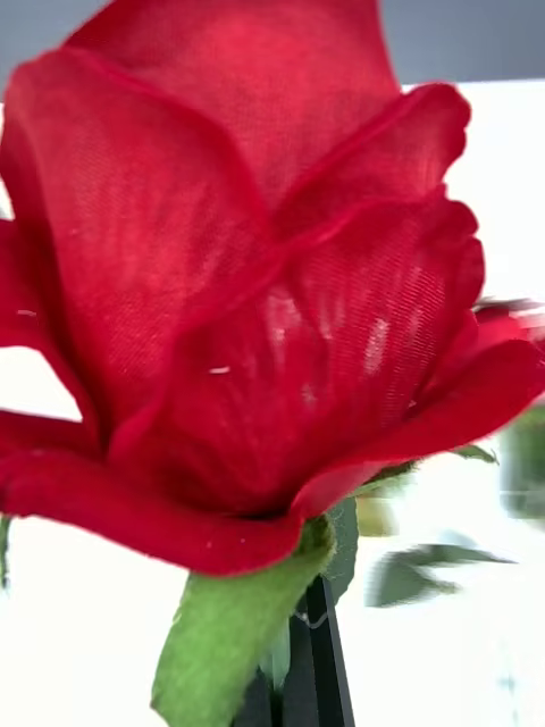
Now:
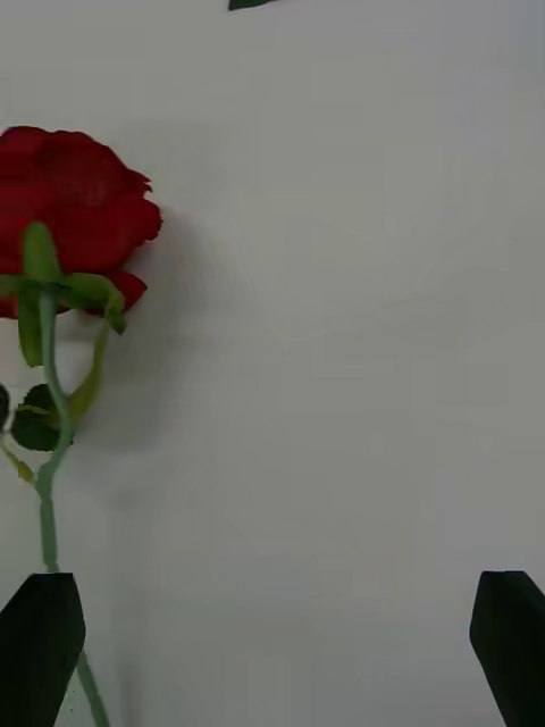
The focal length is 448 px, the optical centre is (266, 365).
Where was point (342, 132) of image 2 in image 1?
out of view
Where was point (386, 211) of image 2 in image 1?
out of view
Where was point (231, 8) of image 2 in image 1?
out of view
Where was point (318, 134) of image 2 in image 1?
out of view
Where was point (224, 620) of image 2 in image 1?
out of view
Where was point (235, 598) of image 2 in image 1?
out of view
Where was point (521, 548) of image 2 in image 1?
out of view
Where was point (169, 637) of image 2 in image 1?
out of view
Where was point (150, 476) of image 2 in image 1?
out of view
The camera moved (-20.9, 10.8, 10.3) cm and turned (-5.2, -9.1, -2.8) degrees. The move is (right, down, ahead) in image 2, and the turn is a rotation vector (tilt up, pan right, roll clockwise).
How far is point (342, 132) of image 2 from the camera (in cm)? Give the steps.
In image 1: out of view, so can't triangulate
Estimated depth: about 22.8 cm
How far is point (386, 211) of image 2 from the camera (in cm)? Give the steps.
In image 1: out of view, so can't triangulate
Estimated depth: about 22.2 cm
